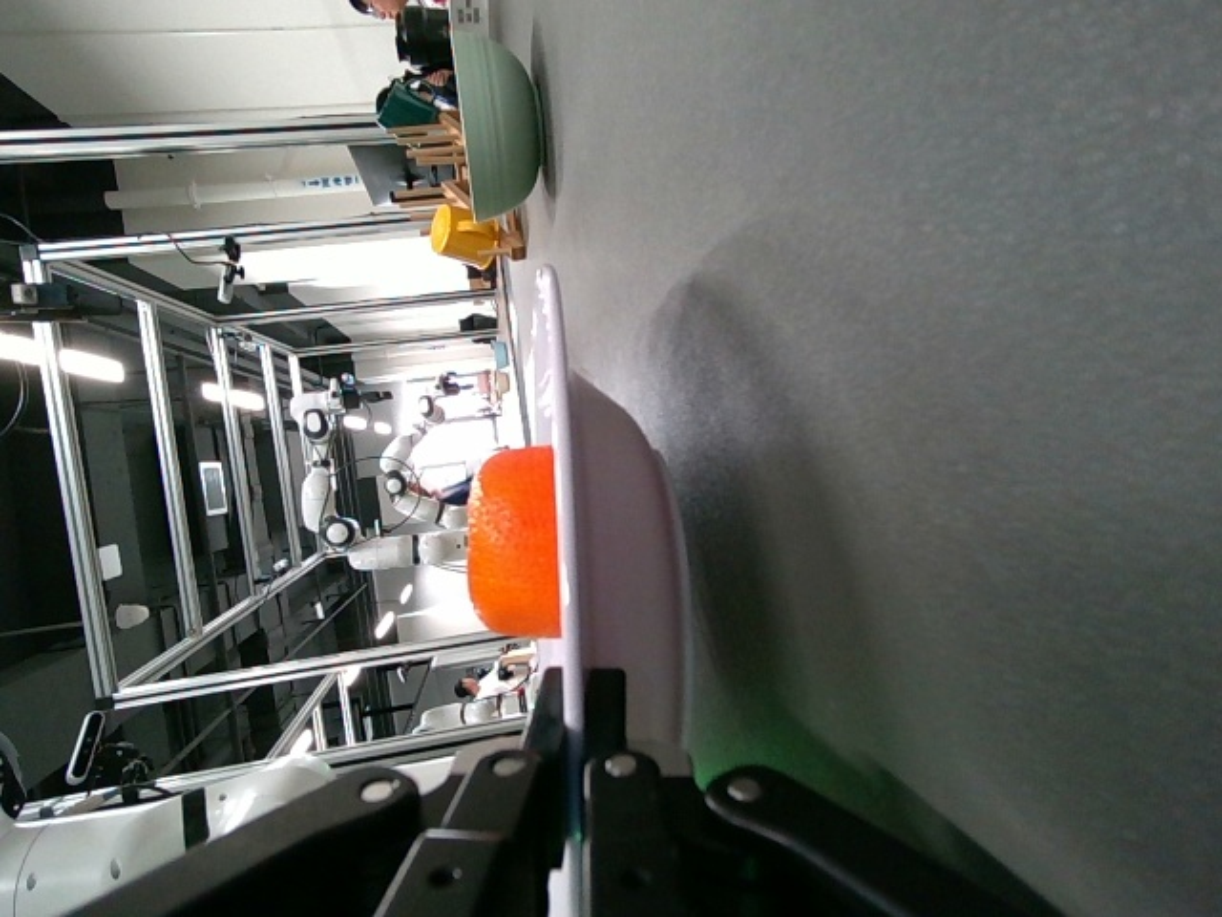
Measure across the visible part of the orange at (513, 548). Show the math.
True size ≈ 5.2 cm
Opposite edges: (513, 449), (513, 635)
Size in pixels = 635 − 449 = 186 px
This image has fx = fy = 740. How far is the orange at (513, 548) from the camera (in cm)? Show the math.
Distance = focal length × true size ÷ size in pixels = 740 × 5.2 ÷ 186 = 20.7 cm
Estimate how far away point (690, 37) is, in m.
0.18
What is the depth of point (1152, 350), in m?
0.06
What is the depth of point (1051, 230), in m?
0.07
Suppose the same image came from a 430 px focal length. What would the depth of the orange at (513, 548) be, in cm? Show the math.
Distance = focal length × true size ÷ size in pixels = 430 × 5.2 ÷ 186 = 12.0 cm
